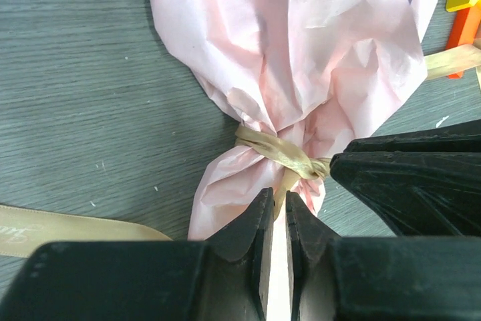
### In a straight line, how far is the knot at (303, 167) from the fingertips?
1.0 inches

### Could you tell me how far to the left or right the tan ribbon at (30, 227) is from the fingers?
5.2 inches to the left

